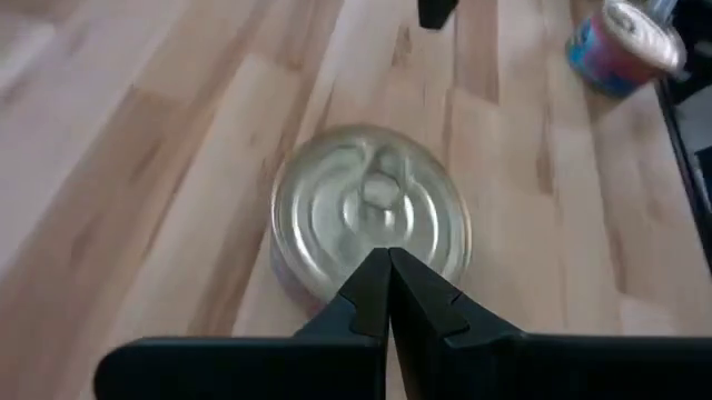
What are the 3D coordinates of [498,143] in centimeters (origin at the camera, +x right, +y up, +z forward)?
(10.2, 4.3, 26.0)

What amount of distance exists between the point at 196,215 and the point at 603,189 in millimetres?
287

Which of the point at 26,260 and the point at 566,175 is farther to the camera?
the point at 566,175

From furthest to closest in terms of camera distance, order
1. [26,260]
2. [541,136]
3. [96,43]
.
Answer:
1. [541,136]
2. [96,43]
3. [26,260]

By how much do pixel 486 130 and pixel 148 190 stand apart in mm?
219

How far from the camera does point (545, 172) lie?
26.3cm

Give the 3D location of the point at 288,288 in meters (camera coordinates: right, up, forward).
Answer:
(-0.033, -0.040, 0.170)

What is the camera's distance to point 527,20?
350 mm

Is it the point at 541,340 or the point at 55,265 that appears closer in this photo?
the point at 541,340

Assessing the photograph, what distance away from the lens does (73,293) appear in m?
0.142

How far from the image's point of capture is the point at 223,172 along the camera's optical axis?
0.184 meters

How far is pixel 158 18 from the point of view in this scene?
211mm

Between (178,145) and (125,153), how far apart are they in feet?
0.079

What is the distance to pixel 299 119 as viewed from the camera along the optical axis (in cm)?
21.3

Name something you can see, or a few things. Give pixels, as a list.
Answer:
- lid (373,217)

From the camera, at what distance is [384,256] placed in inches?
3.88

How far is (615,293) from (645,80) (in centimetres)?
19.5

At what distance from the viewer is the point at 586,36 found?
0.315m
